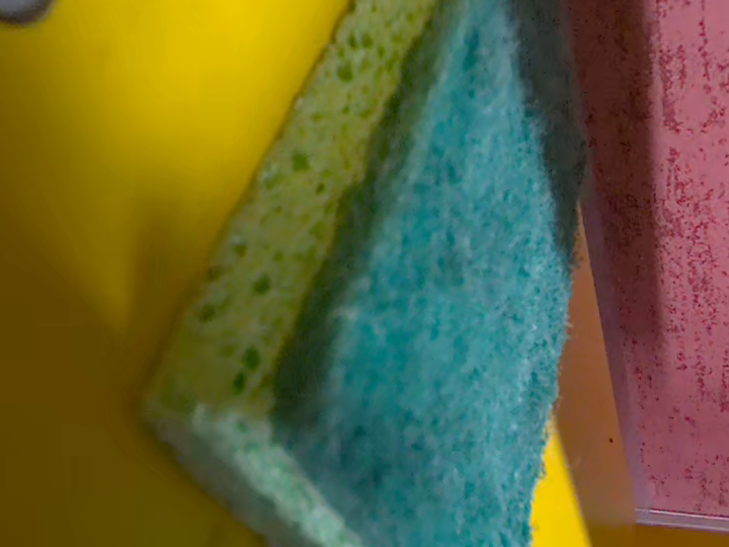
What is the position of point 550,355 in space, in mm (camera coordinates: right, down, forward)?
(33, 14, 119)

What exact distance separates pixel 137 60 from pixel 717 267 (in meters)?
0.459

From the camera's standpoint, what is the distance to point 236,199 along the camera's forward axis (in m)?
0.073

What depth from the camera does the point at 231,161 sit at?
0.073 m

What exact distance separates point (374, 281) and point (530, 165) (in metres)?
0.052

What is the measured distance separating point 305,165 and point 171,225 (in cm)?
1.6

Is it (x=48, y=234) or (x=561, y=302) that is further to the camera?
(x=561, y=302)

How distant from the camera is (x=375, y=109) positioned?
0.256 feet

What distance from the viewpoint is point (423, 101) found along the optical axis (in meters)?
0.077

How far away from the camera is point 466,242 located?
8.3cm

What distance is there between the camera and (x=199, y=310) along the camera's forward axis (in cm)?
6.6

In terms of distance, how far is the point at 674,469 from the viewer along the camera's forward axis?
65.2 cm

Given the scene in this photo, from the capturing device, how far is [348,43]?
8.8 centimetres

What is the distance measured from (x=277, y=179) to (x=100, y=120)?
0.065ft

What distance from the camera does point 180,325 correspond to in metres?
0.065

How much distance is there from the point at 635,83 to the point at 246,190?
34.5 cm

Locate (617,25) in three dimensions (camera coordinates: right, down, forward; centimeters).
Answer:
(13.0, -11.8, 34.7)

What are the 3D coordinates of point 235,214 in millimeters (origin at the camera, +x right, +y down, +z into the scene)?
(-13, -5, 72)
